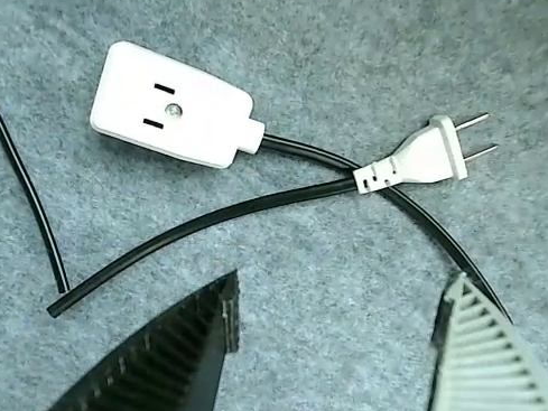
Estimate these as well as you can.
### Is it the spot at (186, 183) or the spot at (512, 355) that's farther from the camera?
spot at (186, 183)

### Is it the spot at (175, 159) or the spot at (331, 392) that's farther from the camera?
spot at (331, 392)

### If you stretched a string from the spot at (331, 392) straight to the spot at (175, 159), how long would it be in millimetres? Number only.
122

